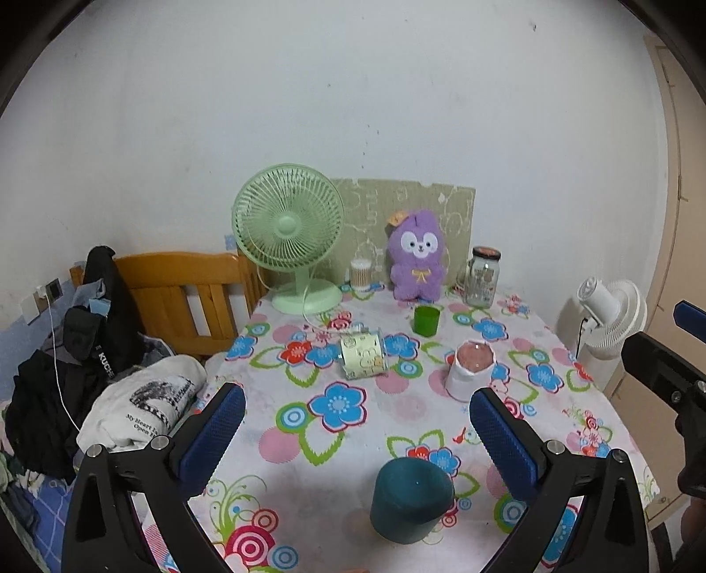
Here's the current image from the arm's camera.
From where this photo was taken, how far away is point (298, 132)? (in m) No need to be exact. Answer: 0.56 m.
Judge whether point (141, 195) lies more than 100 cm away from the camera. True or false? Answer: False.
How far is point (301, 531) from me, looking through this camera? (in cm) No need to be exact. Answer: 21 cm.
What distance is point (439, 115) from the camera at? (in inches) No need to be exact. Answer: 21 in.
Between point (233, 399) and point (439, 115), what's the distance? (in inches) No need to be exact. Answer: 29 in.
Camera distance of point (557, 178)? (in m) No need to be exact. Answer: 0.59 m.
